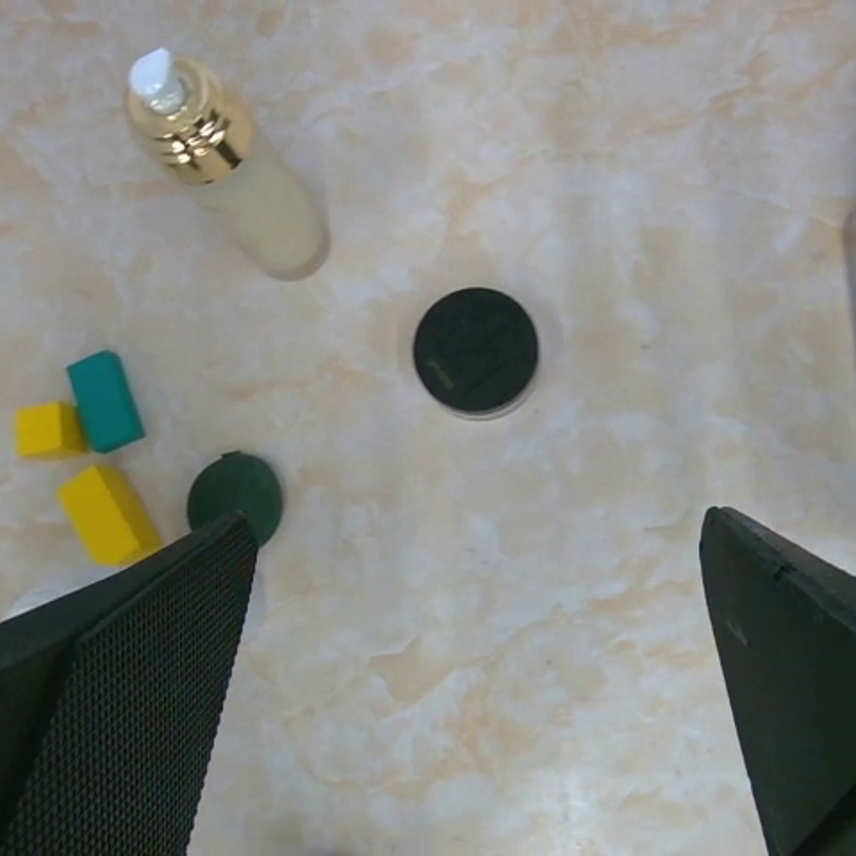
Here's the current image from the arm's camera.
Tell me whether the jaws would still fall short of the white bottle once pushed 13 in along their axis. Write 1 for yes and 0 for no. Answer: 0
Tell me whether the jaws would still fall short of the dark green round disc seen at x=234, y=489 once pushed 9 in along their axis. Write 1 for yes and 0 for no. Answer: 0
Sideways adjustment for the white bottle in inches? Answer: 4.2 in left
